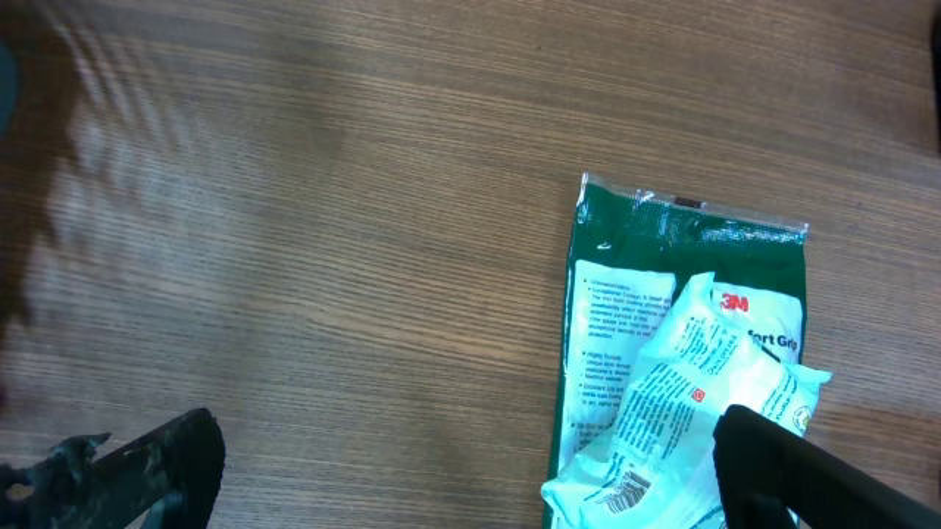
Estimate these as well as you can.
### How far does the arm still need to advance before the fingertips are even with the green packet? No need to be exact.
Roughly 16 cm.

### Align with the green packet: left or right?
Right.

